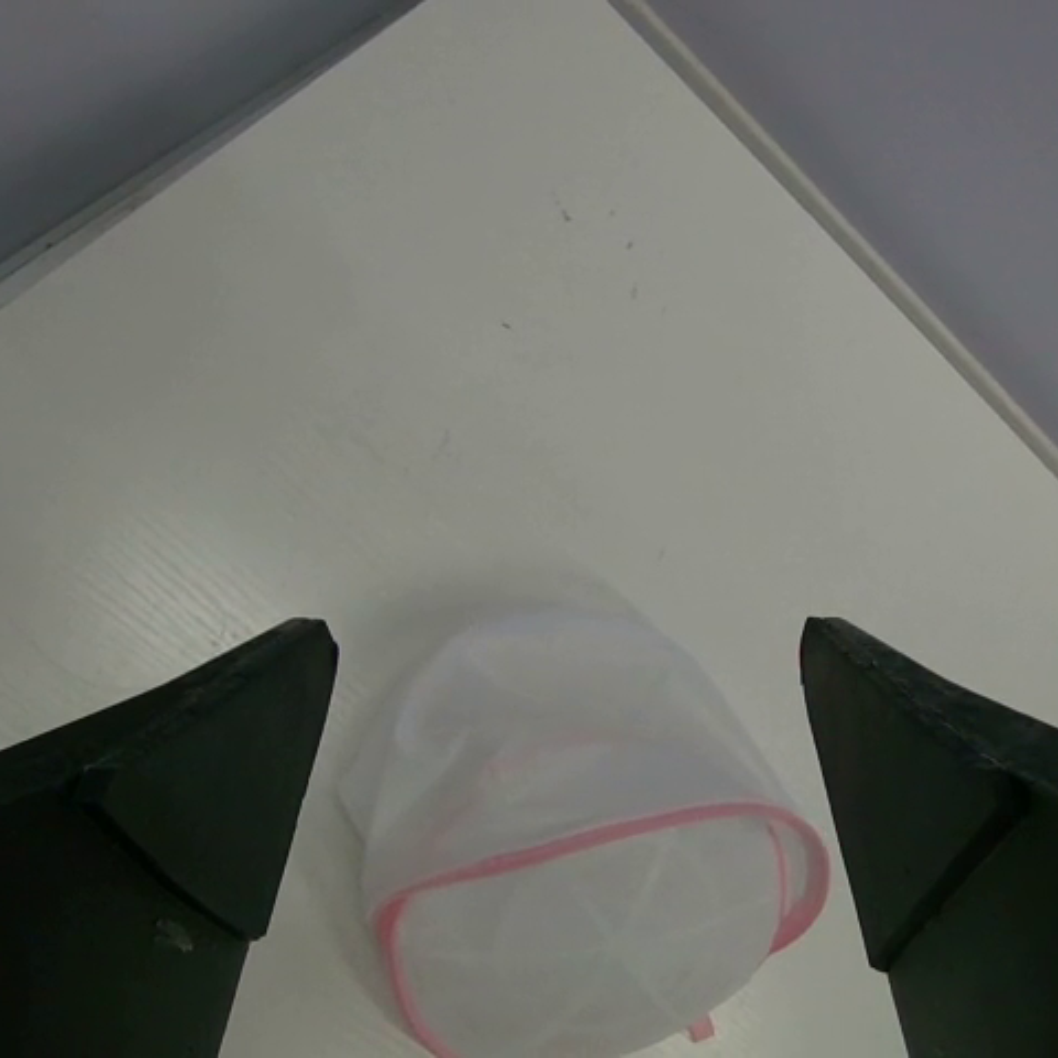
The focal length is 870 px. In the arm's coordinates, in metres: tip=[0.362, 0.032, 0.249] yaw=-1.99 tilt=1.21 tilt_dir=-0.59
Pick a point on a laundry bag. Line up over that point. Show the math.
Laundry bag: at (589, 858)
Going straight down, the gripper lands at: (353, 725)
Offset right in the image ≈ 0.077 m
Offset up in the image ≈ -0.050 m
Image right, in the arm's axes = (cos(yaw), sin(yaw)) = (cos(-1.99), sin(-1.99)) = (-0.407, -0.913)
Image up, in the arm's axes = (-sin(yaw), cos(yaw)) = (0.913, -0.407)
Move = offset right × image right + offset up × image up = 0.077 × (-0.407, -0.913) + (-0.050) × (0.913, -0.407) = (-0.077, -0.050) m
Goal = tip + move = (0.362, 0.032) + (-0.077, -0.050) = (0.285, -0.018) m
Distance to move = √((-0.077)² + (-0.050)²) = 0.092 m
Lined up to begin with (within 0.02 m)? 0.092 ≥ 0.02, so no
